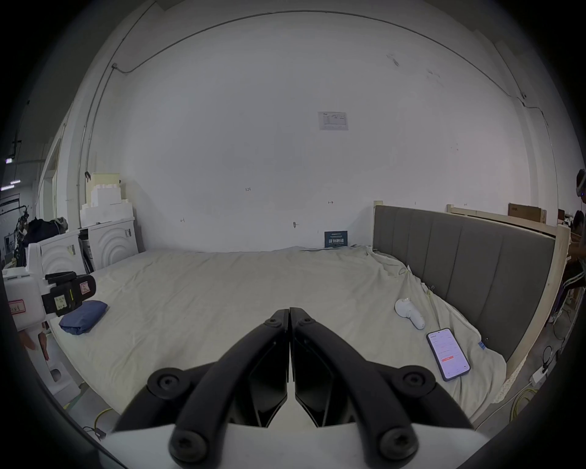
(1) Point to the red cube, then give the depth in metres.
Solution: I don't see the red cube anywhere in the frame.
(2) How far apart are point (405, 300) and point (361, 319) in real space, point to point? Roughly is fine. Reply in plain English.
Solution: Roughly 0.15 metres in a straight line.
(3) How far does the camera sit from the white controller? Roughly is fine. Reply in plain English.
Solution: I'd say 0.41 metres.
